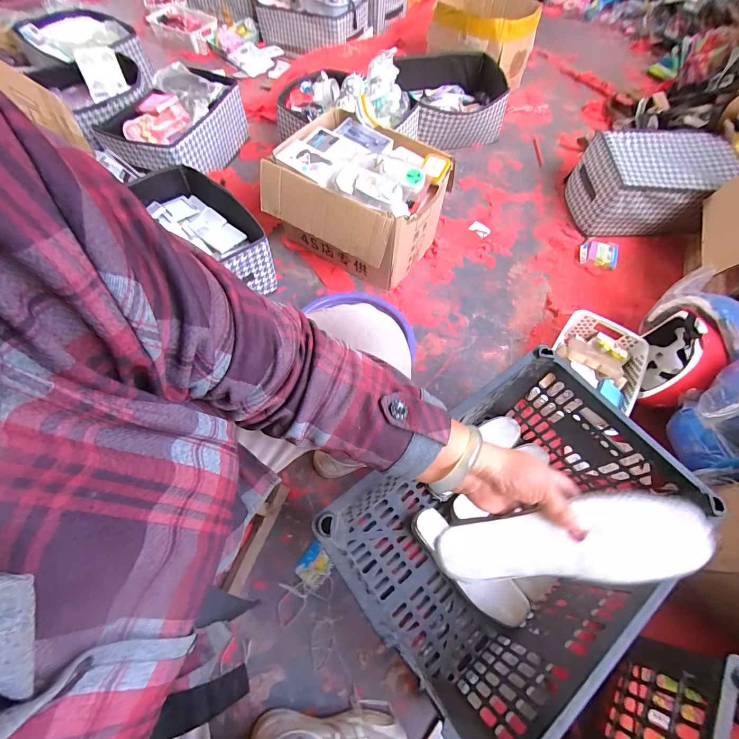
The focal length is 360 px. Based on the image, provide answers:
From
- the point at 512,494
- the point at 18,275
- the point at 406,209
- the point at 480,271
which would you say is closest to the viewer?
the point at 18,275

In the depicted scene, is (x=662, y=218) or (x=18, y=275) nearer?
(x=18, y=275)

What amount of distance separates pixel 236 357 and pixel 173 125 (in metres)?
1.39

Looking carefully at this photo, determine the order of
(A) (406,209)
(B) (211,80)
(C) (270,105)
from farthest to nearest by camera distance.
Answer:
1. (C) (270,105)
2. (B) (211,80)
3. (A) (406,209)

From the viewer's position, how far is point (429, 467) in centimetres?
34.2

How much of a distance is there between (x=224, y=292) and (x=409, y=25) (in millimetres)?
2399

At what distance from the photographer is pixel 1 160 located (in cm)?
12.6

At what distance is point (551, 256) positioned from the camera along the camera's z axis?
110.9 cm

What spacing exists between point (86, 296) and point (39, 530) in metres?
0.10

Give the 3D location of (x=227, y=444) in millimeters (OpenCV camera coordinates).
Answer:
(-108, 57, 270)

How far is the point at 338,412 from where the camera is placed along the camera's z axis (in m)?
0.31

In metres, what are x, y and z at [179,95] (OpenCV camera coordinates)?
(-0.665, -0.959, 1.243)

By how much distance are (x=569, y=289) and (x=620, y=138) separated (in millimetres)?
491

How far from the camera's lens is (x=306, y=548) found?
71.1 centimetres

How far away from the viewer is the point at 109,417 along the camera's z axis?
0.17m

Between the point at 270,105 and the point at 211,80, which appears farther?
the point at 270,105

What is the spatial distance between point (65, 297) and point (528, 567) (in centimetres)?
41.1

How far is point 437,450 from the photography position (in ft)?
1.06

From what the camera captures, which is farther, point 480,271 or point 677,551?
point 480,271

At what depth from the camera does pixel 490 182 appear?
1.30 m

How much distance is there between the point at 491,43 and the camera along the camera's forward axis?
1.25 meters

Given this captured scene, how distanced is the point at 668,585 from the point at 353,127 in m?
1.10

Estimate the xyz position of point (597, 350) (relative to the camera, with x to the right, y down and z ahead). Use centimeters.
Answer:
(57.1, -4.7, 89.1)
